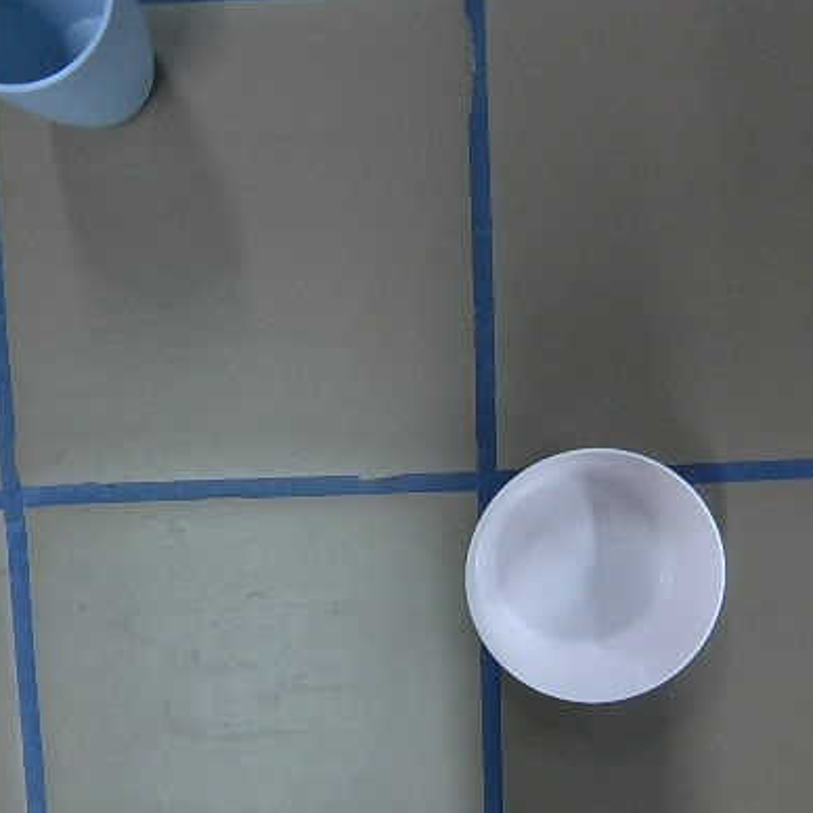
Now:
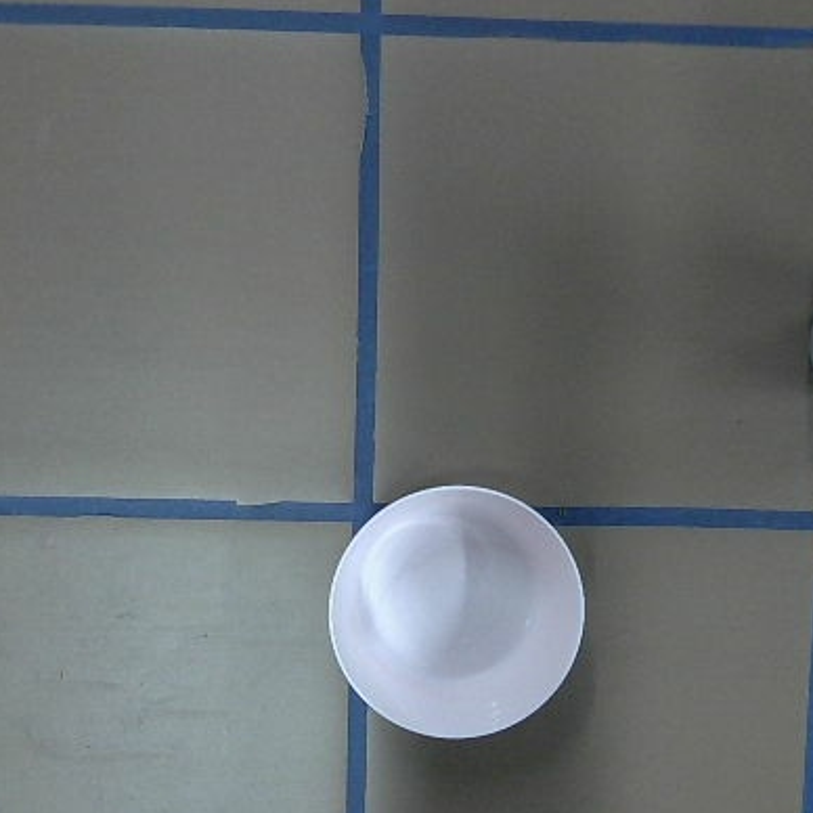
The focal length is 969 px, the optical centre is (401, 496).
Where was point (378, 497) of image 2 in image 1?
[502, 464]
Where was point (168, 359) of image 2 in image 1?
[285, 337]
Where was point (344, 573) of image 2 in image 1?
[473, 542]
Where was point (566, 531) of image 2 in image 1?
[698, 488]
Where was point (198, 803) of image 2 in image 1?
[336, 776]
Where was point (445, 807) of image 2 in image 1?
[582, 771]
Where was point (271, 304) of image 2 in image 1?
[385, 275]
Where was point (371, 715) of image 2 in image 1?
[507, 683]
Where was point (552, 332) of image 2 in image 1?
[673, 286]
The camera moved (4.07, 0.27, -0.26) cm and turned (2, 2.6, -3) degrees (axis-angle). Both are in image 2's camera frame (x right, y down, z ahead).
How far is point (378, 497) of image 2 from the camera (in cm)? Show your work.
Match in image 1: (502, 464)
Lens distortion: small
Corrected for the turn = (502, 464) rotated by (-2, -2.6, 3) degrees = (458, 502)
Disparity in x = 458 − 378 = 80 px
Pixels from centre = 458 − 401 = 57 px
Depth = (focal length × move right − pixels from centre × move ahead) / disparity = (969 × 4.07 − 57 × (-0.26)) / 80 = (3943.83 − (-14.82)) / 80 = 3958.65 / 80 = 49.5 cm
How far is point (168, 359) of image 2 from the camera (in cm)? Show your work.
Match in image 1: (285, 337)
Lens distortion: small
Corrected for the turn = (285, 337) rotated by (-2, -2.6, 3) degrees = (248, 364)
Disparity in x = 248 − 168 = 80 px
Pixels from centre = 248 − 401 = -153 px
Depth = (focal length × move right − pixels from centre × move ahead) / disparity = (969 × 4.07 − (-153) × (-0.26)) / 80 = (3943.83 − 39.78) / 80 = 3904.05 / 80 = 48.8 cm
